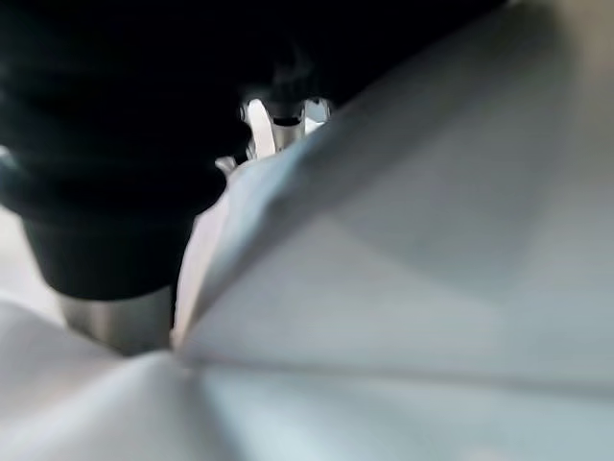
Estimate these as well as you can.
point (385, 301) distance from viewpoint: 6.7 centimetres
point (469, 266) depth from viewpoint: 6.1 centimetres
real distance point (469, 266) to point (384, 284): 1.7 centimetres
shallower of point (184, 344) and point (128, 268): point (128, 268)
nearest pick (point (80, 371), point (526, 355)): point (526, 355)
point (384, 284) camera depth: 6.8 centimetres
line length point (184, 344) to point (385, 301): 5.8 centimetres
